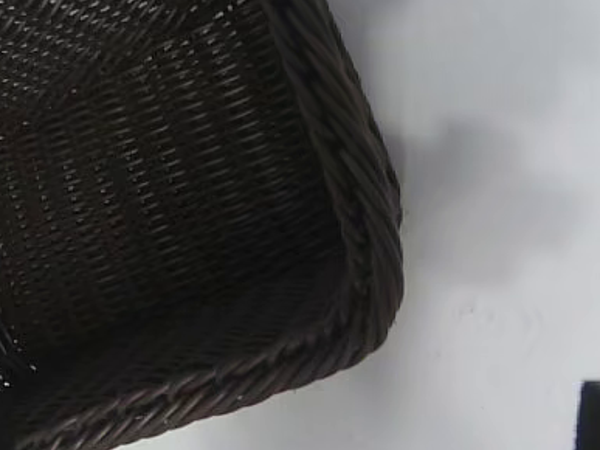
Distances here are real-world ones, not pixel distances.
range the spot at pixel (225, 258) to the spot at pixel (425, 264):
9.2 cm.
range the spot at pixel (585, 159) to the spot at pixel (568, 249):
3.5 cm.
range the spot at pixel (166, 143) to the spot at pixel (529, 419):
20.2 cm.
